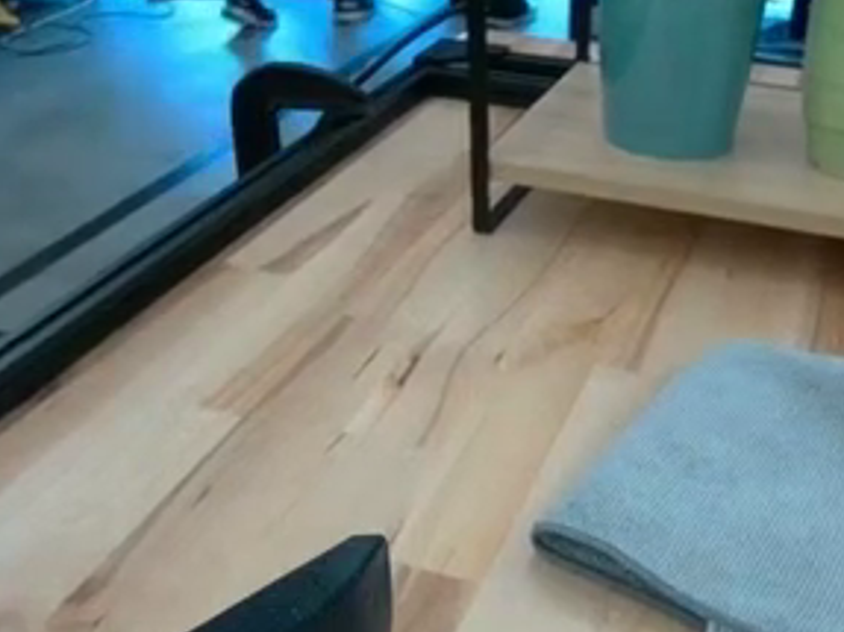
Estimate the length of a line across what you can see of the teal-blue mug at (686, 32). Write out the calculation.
Physical size ~ 8.4 cm
Endpoints: (602, 27), (758, 37)
Size in the image = sqrt((758 - 602)**2 + (37 - 27)**2) = 156 px
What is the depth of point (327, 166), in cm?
62.8
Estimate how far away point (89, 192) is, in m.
2.54
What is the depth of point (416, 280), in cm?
51.3
